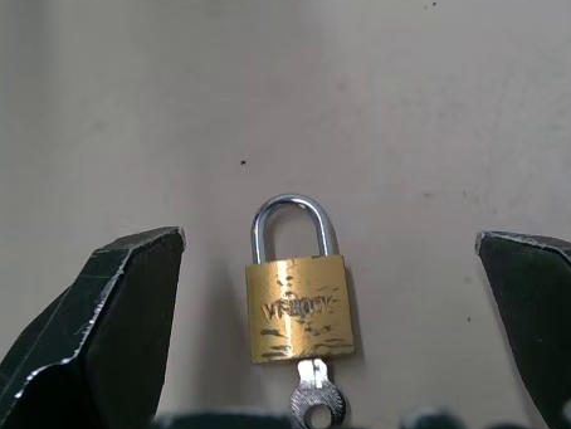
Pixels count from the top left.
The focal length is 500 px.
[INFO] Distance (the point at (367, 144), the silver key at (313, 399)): 0.061 m.
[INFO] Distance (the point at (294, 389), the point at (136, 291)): 0.046 m.
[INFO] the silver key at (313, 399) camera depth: 0.100 m.
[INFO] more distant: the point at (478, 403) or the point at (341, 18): The point at (341, 18).
